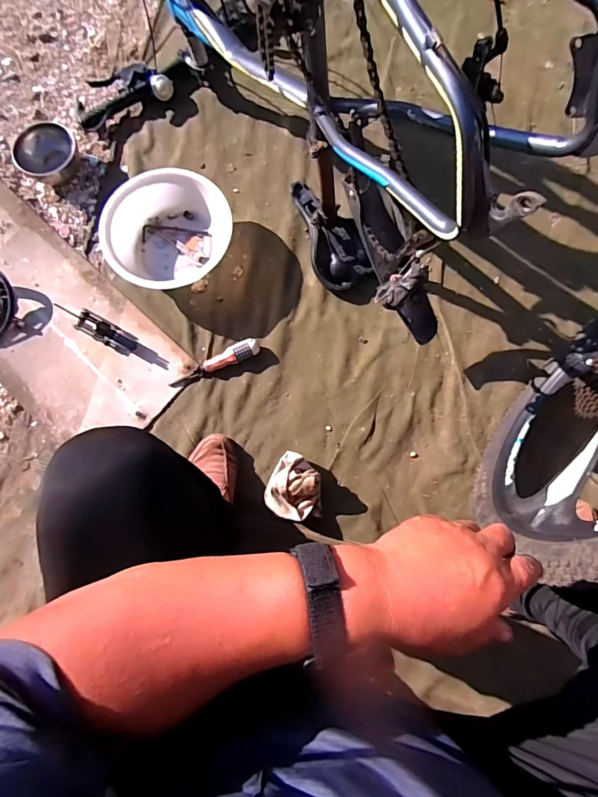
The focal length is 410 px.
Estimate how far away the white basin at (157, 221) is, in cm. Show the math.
Edge pixels: (97, 228), (233, 228)
Physical size parallel to the image plane ≈ 27.5 cm
Size in pixels = 233 − 97 = 136 px
Depth = focal length × physical size / size in pixels = 410 × 27.5 / 136 = 82.9 cm
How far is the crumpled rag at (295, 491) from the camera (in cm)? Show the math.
Edge pixels: (292, 451), (292, 521)
Physical size parallel to the image plane ≈ 13.1 cm
Size in pixels = 521 − 451 = 70 px
Depth = focal length × physical size / size in pixels = 410 × 13.1 / 70 = 76.7 cm
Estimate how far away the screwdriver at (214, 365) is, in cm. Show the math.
Edge pixels: (170, 385), (258, 343)
Physical size parallel to the image plane ≈ 19.5 cm
Size in pixels = √((258 − 170)² + (385 − 343)²) = 98 px
Depth = focal length × physical size / size in pixels = 410 × 19.5 / 98 = 81.6 cm
